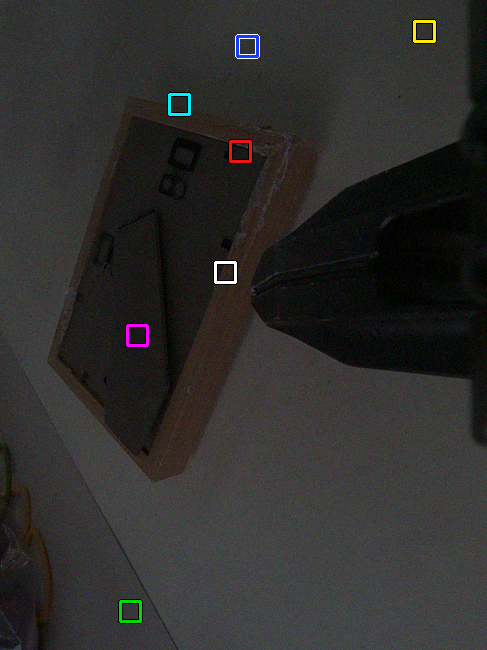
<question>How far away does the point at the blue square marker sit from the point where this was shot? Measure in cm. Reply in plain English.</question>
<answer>Somewhere near 19cm.</answer>
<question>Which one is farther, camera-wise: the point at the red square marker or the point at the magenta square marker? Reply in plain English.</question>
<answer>The more distant is the point at the magenta square marker.</answer>
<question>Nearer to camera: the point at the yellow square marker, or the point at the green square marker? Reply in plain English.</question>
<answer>It's the point at the yellow square marker.</answer>
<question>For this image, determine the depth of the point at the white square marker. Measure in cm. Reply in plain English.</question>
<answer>About 17cm.</answer>
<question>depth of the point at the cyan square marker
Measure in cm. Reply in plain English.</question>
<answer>22cm, roughly.</answer>
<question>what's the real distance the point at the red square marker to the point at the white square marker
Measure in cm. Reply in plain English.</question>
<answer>About 5cm, straight-line.</answer>
